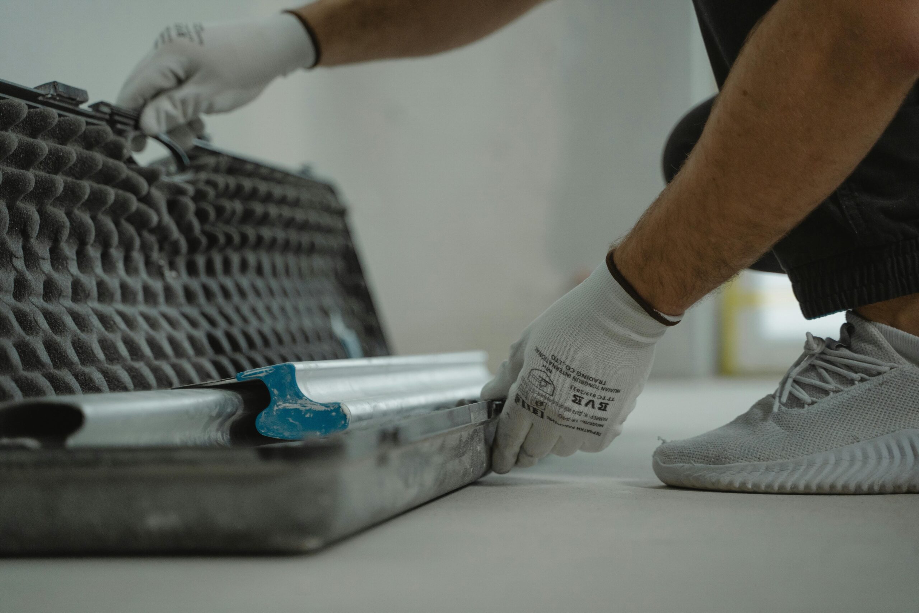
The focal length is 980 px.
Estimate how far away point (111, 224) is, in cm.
92.5
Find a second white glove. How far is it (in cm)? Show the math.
Pixel: (573, 372)
Edge pixels: (496, 472), (634, 299)
Apparent size = sqrt((634 - 496)^2 + (472 - 299)^2) = 221 px
Real size ≈ 18.0 cm
Distance from the camera = focal length * real size / apparent size = 980 * 18.0 / 221 = 79.8 cm
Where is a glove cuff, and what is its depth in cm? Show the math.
Pixel: (638, 296)
Edge pixels: (606, 263), (671, 325)
Apparent size = sqrt((671 - 606)^2 + (325 - 263)^2) = 90 px
Real size ≈ 7.1 cm
Distance from the camera = focal length * real size / apparent size = 980 * 7.1 / 90 = 77.3 cm
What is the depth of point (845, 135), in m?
0.689
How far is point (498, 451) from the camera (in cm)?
81.7
